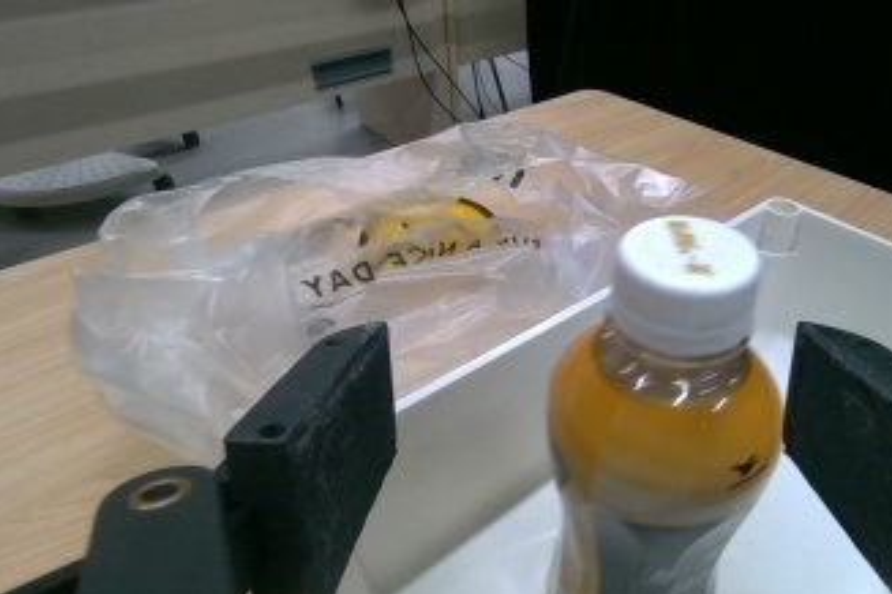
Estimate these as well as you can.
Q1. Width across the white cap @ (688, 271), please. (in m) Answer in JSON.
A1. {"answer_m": 0.027}

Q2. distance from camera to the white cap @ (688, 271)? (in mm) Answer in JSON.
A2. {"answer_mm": 114}

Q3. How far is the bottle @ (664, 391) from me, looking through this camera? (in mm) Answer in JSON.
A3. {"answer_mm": 123}

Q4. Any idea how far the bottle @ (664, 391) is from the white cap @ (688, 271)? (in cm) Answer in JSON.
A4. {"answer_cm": 2.6}

